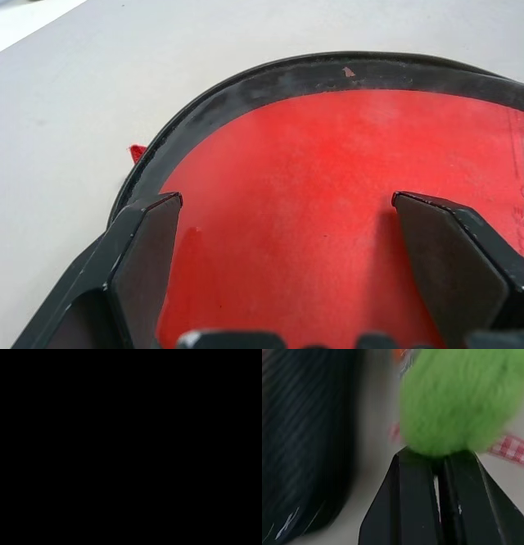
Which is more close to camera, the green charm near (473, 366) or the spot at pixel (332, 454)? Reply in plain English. The green charm near (473, 366), it seems.
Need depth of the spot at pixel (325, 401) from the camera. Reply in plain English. It's about 140 mm away.
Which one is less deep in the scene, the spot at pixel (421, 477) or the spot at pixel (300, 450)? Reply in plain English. The spot at pixel (421, 477) is nearer the lens.
